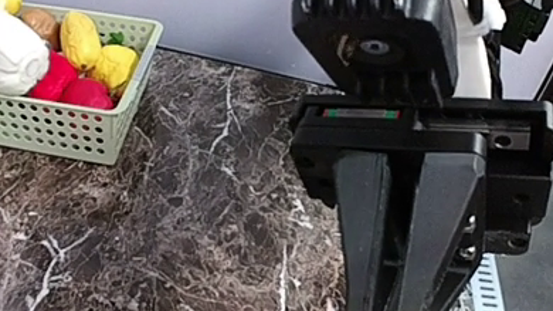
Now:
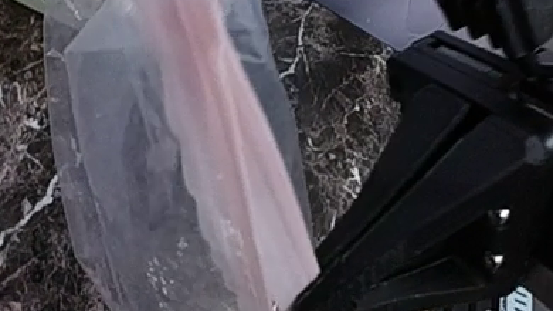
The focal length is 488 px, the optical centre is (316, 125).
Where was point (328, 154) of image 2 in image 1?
[270, 194]
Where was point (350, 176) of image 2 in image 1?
[294, 208]
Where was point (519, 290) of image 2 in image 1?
[481, 262]
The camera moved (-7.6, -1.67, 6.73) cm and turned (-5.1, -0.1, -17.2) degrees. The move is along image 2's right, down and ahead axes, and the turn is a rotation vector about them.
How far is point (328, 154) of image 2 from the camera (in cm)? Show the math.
Match in image 1: (270, 194)
Lens distortion: small
With the camera's turn undone = (270, 194) rotated by (5.1, 0.1, 17.2) degrees = (259, 134)
Parallax in x = 259 - 328 = -69 px
Pixels from centre = 259 - 316 = -57 px
Depth = (focal length * move right - pixels from centre * move ahead) / parallax = (488 * (-7.6) - (-57) * 6.73) / (-69) = (-3708.8 - (-383.61)) / (-69) = -3325.19 / (-69) = 48.2 cm
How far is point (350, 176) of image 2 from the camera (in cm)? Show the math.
Match in image 1: (294, 208)
Lens distortion: small
With the camera's turn undone = (294, 208) rotated by (5.1, 0.1, 17.2) degrees = (278, 155)
Parallax in x = 278 - 350 = -72 px
Pixels from centre = 278 - 316 = -38 px
Depth = (focal length * move right - pixels from centre * move ahead) / parallax = (488 * (-7.6) - (-38) * 6.73) / (-72) = (-3708.8 - (-255.74)) / (-72) = -3453.06 / (-72) = 48.0 cm
